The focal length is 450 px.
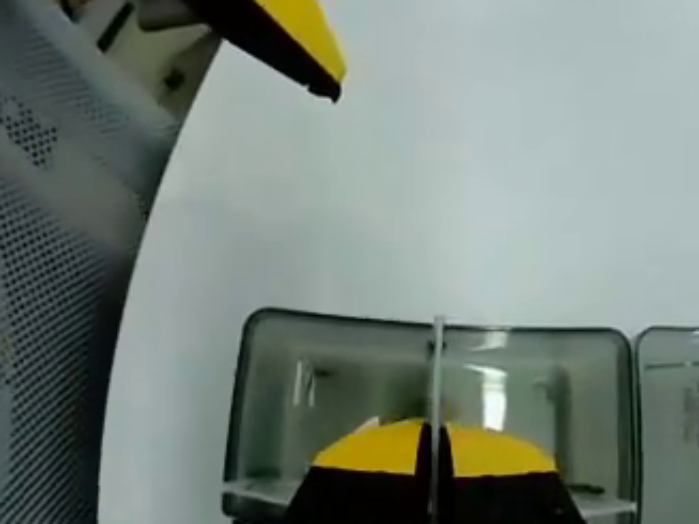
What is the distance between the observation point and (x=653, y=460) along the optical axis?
0.111 m

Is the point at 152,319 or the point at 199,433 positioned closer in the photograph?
the point at 199,433

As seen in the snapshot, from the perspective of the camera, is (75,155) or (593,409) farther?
(75,155)

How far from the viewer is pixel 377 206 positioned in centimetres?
19.4

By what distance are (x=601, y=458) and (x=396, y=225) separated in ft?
0.401

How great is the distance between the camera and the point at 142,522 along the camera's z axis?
0.497 ft

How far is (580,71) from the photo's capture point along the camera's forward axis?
0.214 meters

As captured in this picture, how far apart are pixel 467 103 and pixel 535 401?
0.146 metres

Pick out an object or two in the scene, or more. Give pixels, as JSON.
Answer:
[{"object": "thin clear divider", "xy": [439, 375]}]

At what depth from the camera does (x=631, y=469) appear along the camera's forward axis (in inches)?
4.21

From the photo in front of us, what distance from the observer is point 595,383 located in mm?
131

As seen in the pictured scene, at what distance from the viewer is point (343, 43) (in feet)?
0.782

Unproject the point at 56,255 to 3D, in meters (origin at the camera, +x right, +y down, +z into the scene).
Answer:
(-0.145, 0.001, 0.188)

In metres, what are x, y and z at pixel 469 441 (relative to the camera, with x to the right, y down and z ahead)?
(0.026, 0.042, 0.095)

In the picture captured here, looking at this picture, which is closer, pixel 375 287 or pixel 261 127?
pixel 375 287

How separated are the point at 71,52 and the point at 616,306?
10.79 inches

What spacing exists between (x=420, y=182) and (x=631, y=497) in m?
0.152

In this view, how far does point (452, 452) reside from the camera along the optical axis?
90mm
